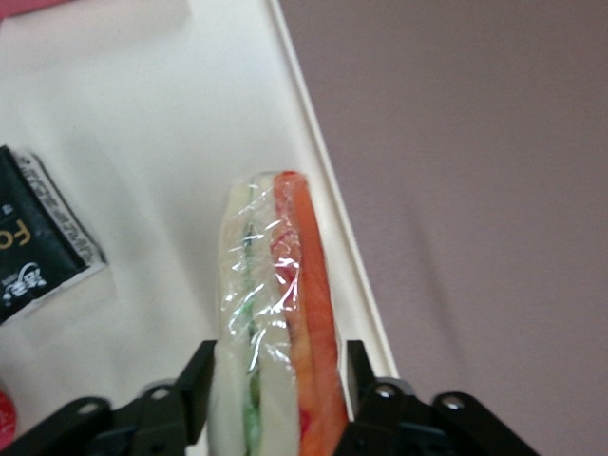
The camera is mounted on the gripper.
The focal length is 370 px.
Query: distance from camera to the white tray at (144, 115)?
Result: 20.2 cm.
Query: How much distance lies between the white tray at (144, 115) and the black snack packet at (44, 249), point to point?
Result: 8.6 cm.
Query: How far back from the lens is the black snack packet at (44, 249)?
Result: 17.4 cm.
